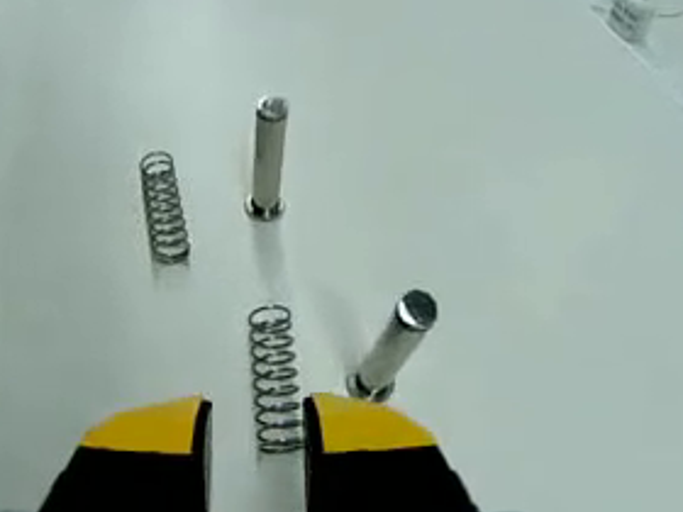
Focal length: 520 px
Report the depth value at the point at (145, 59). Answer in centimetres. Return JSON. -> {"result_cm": 27.3}
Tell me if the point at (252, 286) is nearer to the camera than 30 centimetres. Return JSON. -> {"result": true}
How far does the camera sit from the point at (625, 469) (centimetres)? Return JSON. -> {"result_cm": 17.4}
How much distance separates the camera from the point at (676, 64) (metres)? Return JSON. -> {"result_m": 0.392}
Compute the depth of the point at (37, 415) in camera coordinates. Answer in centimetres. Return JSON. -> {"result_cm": 15.1}
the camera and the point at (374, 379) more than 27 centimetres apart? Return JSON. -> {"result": false}
